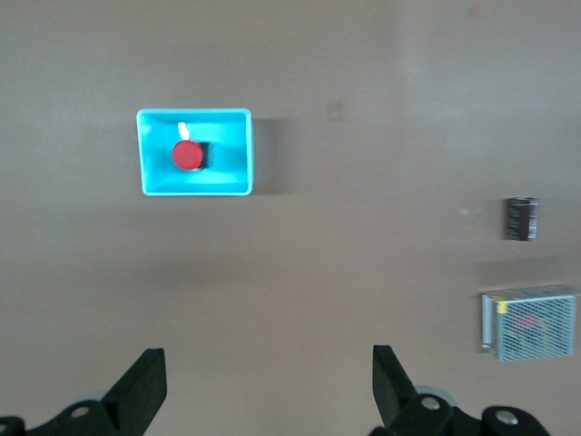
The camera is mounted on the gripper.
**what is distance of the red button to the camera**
0.443 meters

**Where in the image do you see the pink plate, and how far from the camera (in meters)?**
The camera can't see the pink plate from here.

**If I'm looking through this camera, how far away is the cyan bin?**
0.517 meters

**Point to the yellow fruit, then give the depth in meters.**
The camera can't see the yellow fruit from here.

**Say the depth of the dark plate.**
This photo doesn't show any dark plate.

